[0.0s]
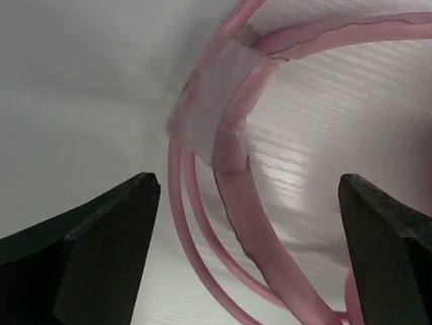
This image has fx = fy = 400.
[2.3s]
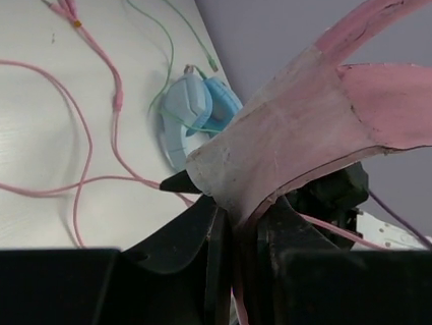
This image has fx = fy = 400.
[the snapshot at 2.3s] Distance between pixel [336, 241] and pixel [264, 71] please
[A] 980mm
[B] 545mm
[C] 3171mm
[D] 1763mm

[B] 545mm

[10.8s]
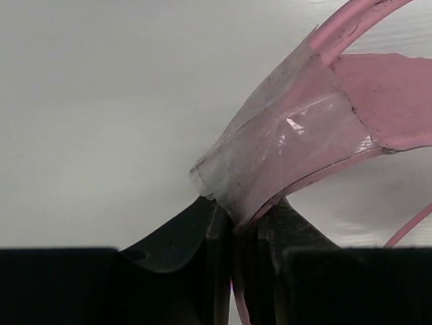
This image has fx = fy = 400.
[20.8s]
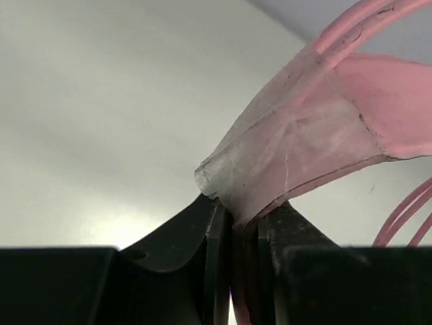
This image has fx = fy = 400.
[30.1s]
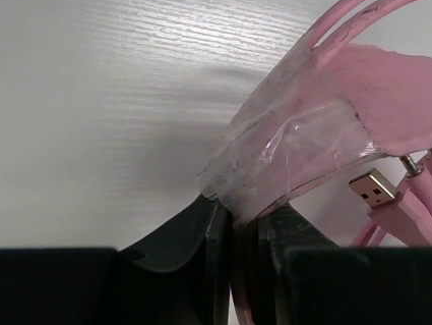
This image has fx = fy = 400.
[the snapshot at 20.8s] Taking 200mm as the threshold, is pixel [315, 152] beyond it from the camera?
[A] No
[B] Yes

[A] No

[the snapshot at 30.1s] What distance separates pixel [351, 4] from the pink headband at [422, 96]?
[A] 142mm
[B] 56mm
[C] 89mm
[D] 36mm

[D] 36mm

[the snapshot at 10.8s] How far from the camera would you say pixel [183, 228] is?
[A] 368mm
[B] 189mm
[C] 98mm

[C] 98mm

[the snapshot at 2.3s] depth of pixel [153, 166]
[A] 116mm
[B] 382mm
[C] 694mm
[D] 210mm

[C] 694mm

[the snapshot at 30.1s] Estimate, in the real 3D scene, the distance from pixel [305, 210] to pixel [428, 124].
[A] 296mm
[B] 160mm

[B] 160mm

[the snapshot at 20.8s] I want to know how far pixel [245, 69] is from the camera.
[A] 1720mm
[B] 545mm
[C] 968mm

[B] 545mm

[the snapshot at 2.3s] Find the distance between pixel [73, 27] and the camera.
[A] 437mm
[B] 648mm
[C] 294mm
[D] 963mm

[B] 648mm

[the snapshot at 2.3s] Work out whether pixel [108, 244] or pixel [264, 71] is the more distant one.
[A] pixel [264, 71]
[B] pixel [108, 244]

[A] pixel [264, 71]

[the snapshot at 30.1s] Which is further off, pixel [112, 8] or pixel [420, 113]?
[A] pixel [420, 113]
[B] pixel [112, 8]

[B] pixel [112, 8]

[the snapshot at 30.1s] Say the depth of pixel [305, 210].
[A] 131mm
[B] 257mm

[B] 257mm

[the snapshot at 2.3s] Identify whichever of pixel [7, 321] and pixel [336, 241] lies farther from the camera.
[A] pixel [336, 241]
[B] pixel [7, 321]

[A] pixel [336, 241]

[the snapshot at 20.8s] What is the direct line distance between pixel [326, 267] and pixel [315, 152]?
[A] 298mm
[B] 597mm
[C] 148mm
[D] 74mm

[D] 74mm

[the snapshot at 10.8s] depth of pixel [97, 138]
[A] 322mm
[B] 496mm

[A] 322mm

